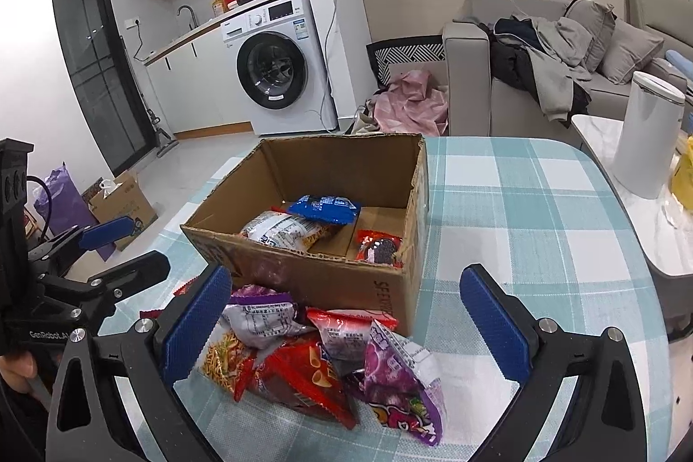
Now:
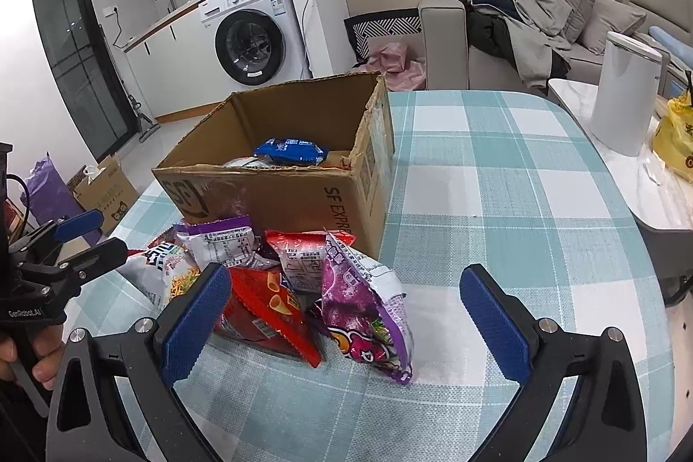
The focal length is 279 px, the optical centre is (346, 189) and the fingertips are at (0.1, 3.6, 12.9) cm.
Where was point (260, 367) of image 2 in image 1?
[295, 426]
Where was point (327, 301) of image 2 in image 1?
[370, 382]
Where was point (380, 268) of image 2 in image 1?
[422, 353]
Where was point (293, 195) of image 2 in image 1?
[338, 280]
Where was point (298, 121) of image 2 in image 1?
[333, 177]
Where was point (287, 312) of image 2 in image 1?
[328, 385]
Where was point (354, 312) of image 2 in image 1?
[394, 391]
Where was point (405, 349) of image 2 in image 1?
[440, 423]
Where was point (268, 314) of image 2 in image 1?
[309, 388]
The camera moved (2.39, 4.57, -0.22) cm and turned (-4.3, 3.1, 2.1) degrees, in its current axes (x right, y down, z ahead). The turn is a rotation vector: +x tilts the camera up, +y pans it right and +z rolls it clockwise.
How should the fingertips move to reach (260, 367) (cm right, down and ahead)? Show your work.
Match in image 1: (295, 426)
Lens distortion: too large to triangulate
Depth ~ 18.7 cm
Right of the camera ~ -7.0 cm
Down from the camera ~ 14.6 cm
From the fingertips = (right, down, depth) - fingertips = (-7.0, 14.6, 18.7) - (0.1, 3.6, 12.9) = (-7.1, 11.0, 5.8) cm
Between the fingers? no
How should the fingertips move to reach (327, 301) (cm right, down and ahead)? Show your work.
Match in image 1: (370, 382)
Lens distortion: too large to triangulate
Depth ~ 16.4 cm
Right of the camera ~ -1.2 cm
Down from the camera ~ 7.0 cm
From the fingertips = (right, down, depth) - fingertips = (-1.2, 7.0, 16.4) - (0.1, 3.6, 12.9) = (-1.3, 3.4, 3.5) cm
Between the fingers? no
